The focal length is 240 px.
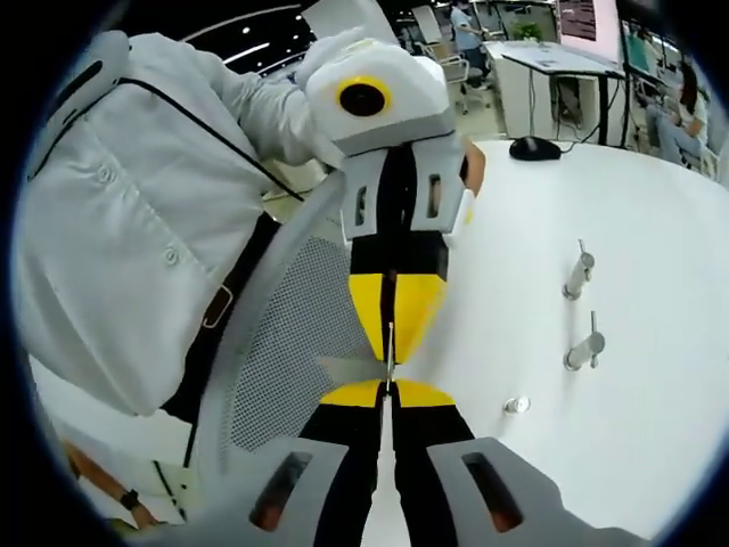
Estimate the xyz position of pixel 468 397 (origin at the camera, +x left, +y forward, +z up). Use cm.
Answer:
(-9.3, 21.3, -12.5)

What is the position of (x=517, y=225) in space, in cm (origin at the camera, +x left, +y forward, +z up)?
(-19.9, 29.9, 7.2)

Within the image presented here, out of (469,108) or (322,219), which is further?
(469,108)

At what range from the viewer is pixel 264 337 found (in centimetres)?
22.3

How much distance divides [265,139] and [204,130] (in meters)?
0.100

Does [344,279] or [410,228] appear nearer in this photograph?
[410,228]

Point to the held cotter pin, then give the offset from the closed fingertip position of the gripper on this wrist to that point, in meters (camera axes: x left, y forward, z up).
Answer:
[391, 356], offset (-0.003, -0.007, 0.021)

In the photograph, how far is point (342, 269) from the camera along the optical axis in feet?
0.949

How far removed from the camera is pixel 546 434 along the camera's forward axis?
154 millimetres

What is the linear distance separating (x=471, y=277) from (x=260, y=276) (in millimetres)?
246

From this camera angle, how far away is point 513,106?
1340 millimetres

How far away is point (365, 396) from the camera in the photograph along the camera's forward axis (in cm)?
9.3

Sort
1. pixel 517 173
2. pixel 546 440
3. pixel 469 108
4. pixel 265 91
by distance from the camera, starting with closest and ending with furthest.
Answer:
pixel 546 440 < pixel 265 91 < pixel 517 173 < pixel 469 108

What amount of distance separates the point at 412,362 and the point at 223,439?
0.220 metres

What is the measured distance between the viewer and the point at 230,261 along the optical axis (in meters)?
0.181

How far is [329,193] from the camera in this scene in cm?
27.1

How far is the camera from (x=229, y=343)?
0.195 m

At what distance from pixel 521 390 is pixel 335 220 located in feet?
0.934
